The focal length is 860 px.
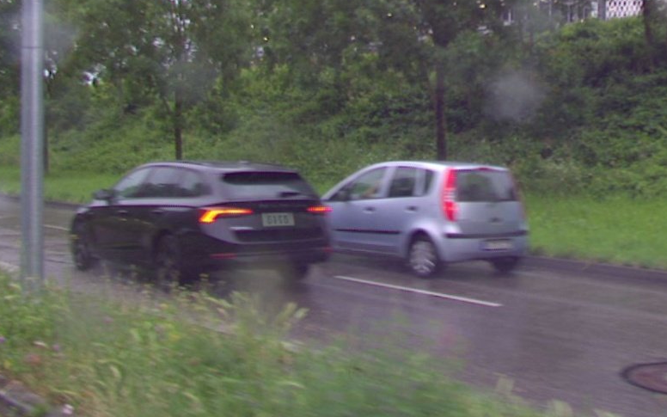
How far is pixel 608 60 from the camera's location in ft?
88.6

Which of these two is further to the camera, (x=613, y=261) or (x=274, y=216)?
(x=613, y=261)

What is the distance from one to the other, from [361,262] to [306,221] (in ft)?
2.72

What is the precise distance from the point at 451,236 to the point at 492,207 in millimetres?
771

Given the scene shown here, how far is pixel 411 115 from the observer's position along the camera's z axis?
110 ft

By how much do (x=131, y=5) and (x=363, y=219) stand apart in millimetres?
24031

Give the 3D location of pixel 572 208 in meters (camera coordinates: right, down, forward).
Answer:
(3.04, 0.02, 10.68)

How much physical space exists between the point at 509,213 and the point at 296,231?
2.76 metres

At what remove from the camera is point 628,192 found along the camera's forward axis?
1903 centimetres

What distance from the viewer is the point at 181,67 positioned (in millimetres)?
30024

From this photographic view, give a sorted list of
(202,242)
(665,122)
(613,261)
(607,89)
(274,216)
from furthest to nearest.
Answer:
(607,89), (665,122), (613,261), (202,242), (274,216)

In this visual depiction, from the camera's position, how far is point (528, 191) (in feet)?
36.3

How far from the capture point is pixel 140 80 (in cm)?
2896

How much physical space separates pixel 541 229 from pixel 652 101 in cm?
1570

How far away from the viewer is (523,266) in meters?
10.1

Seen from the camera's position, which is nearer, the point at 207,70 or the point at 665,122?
the point at 665,122

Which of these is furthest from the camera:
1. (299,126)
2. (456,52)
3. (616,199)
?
(299,126)

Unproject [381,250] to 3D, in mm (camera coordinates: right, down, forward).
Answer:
(529, 431, 9244)

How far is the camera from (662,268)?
11.0 meters

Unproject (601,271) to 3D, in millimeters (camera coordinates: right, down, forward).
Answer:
(3672, 860, 11466)

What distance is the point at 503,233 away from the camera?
32.9ft

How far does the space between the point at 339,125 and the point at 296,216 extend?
25.8 m

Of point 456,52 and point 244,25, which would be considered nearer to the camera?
point 456,52
